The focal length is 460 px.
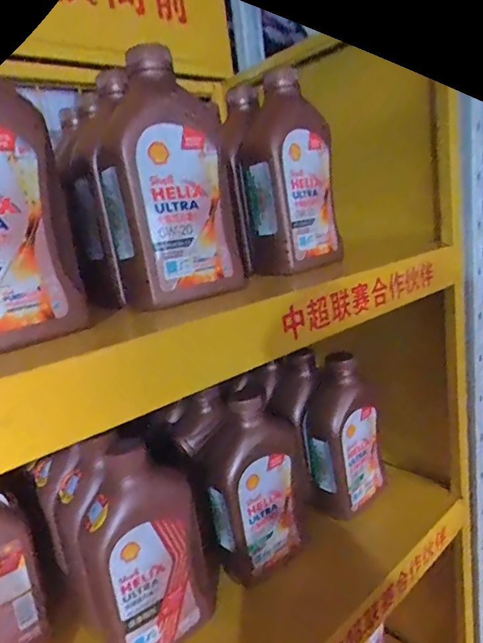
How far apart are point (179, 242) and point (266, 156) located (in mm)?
167

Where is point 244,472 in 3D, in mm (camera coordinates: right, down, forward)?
(3, 171, 527)

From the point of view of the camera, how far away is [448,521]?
628mm

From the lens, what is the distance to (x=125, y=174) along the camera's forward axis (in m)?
0.378

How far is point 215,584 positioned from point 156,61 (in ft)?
1.790

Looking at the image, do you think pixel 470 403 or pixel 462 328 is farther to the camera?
pixel 470 403

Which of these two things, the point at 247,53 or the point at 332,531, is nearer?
the point at 332,531

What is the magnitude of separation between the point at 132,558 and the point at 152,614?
0.073m

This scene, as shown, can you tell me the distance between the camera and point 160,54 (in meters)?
0.400

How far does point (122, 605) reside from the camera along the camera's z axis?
0.434 m

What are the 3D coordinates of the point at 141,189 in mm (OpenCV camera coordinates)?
(-82, -109, 382)

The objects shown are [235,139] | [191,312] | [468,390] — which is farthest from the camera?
[468,390]

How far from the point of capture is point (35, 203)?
32.5 cm

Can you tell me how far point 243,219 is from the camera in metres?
0.545

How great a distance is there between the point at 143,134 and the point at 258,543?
45.4cm

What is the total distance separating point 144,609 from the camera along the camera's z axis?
1.475ft

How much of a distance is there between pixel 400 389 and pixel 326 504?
8.12 inches

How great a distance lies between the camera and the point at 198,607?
0.496 metres

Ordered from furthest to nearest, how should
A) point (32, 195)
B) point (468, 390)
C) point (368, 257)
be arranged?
point (368, 257) > point (468, 390) > point (32, 195)

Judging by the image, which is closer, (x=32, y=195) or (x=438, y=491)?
(x=32, y=195)

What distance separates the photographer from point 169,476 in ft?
1.542

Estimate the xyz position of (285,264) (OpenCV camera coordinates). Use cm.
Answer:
(4.9, -6.4, 52.0)
